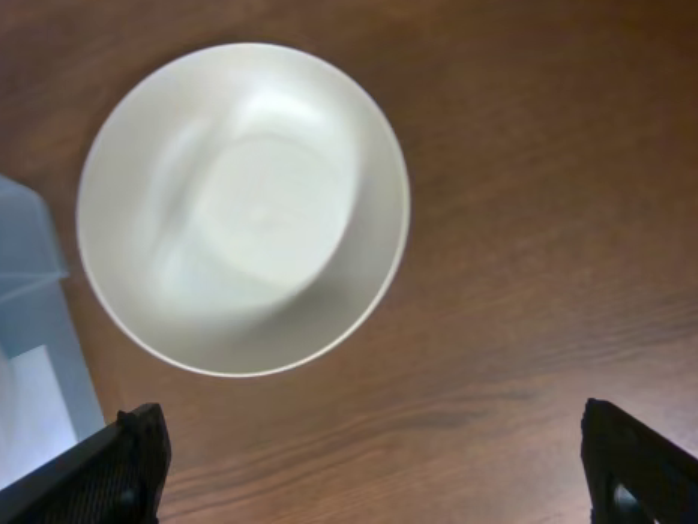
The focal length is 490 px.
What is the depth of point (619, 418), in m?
0.08
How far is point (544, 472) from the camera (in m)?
0.31
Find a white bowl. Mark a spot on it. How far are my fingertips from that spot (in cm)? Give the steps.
Where the fingertips would meet: at (362, 430), depth: about 9.5 cm
White bowl: at (245, 201), depth: about 34.2 cm
Ahead = object depth - fingertip depth = 34.2 - 9.5 = 24.7 cm
Right of the fingertips: about -8.2 cm
Down from the fingertips: about -7.0 cm
Distance = sqrt(ahead^2 + right^2 + down^2) = sqrt(24.7^2 + (-8.2)^2 + (-7.0)^2) = 27.0 cm
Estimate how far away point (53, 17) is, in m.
0.37
